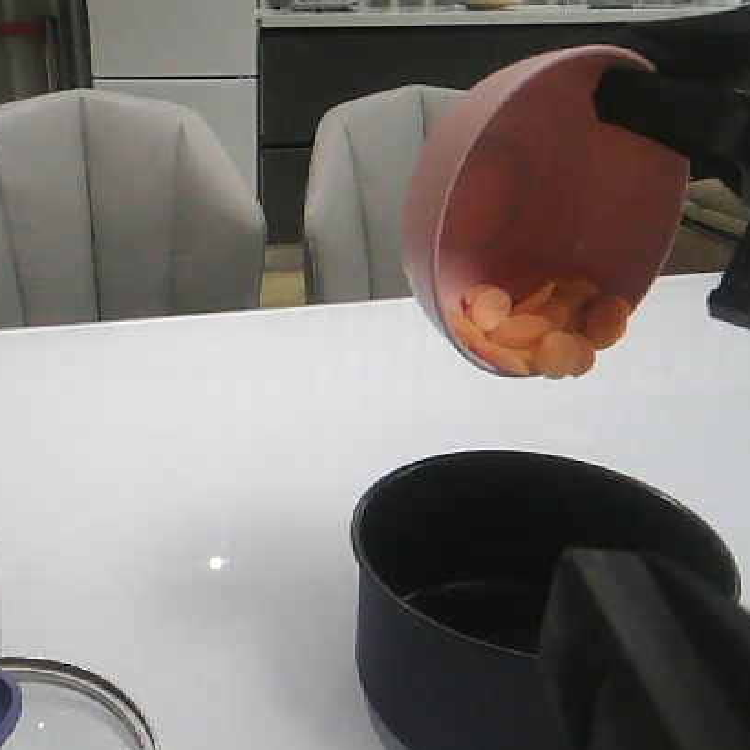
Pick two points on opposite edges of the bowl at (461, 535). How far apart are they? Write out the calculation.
Real size ≈ 17.0 cm
Edges: (402, 741), (607, 468)
Apparent size = sqrt((607 - 402)^2 + (741 - 468)^2) = 341 px
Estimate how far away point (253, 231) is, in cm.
127.3
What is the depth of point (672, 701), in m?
0.086
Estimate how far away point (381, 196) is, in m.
1.384
